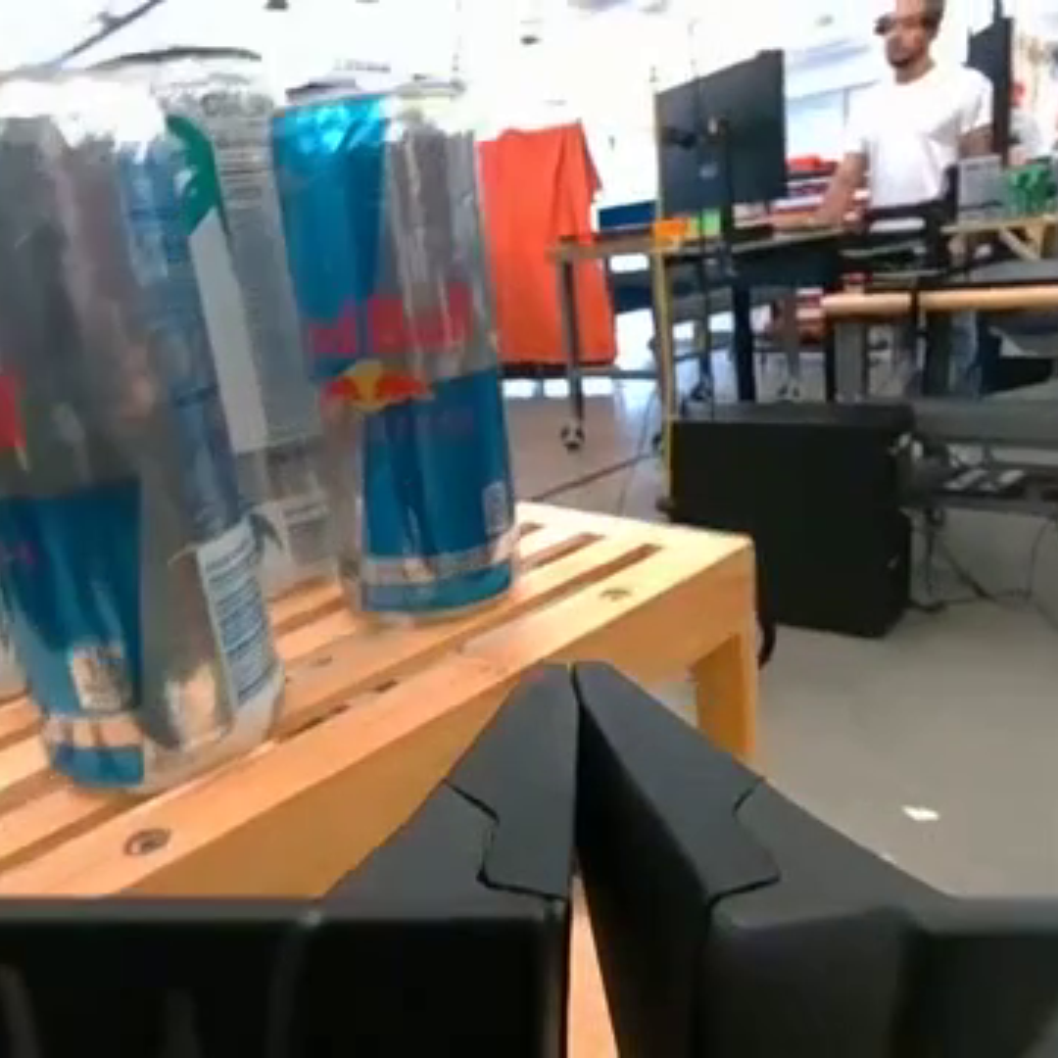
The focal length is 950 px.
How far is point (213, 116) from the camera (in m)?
0.258
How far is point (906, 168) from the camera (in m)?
3.139
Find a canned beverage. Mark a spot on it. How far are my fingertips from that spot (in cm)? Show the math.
Where the fingertips would meet: pixel (580, 695), depth: about 10.9 cm
Canned beverage: pixel (374, 148), depth: about 22.6 cm
Forward = object depth - fingertip depth = 22.6 - 10.9 = 11.7 cm
Right of the fingertips: about -3.8 cm
Down from the fingertips: about -11.1 cm
Straight-line distance = sqrt(forward^2 + right^2 + down^2) = sqrt(11.7^2 + (-3.8)^2 + (-11.1)^2) = 16.6 cm
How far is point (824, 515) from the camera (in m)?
2.440
